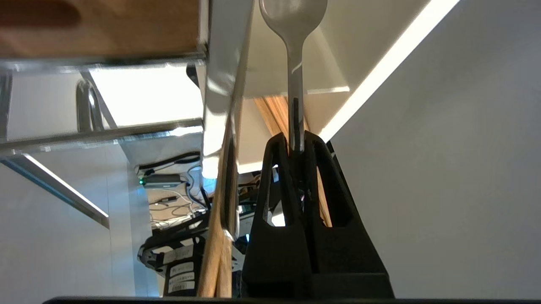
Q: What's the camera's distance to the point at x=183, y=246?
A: The camera's distance to the point at x=183, y=246 comes out to 42.3 cm.
